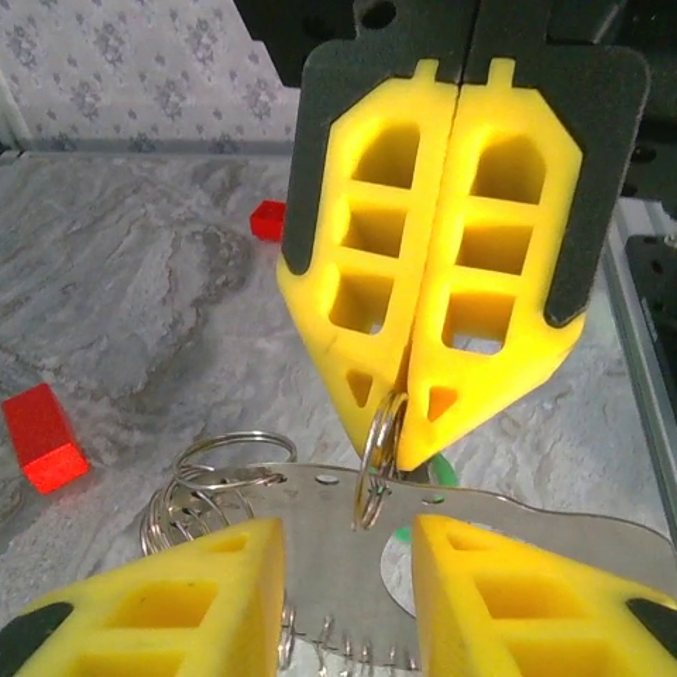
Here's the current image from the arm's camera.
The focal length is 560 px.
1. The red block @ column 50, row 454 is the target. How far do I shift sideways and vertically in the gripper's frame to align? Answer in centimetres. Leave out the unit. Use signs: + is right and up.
[-16.7, -12.2]
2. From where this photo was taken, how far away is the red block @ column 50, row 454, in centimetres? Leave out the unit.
31.2
